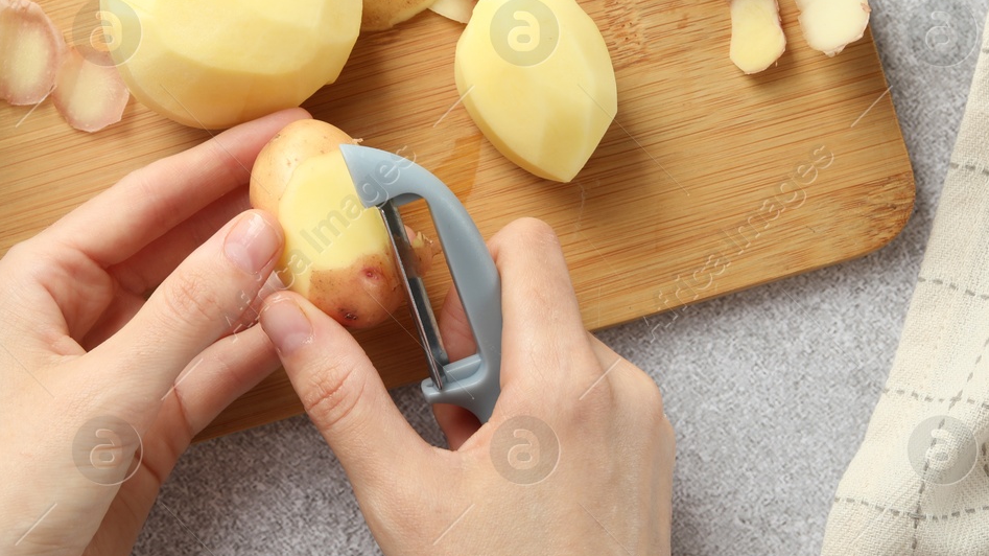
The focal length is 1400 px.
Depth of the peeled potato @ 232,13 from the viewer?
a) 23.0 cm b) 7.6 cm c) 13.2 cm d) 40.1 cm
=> d) 40.1 cm
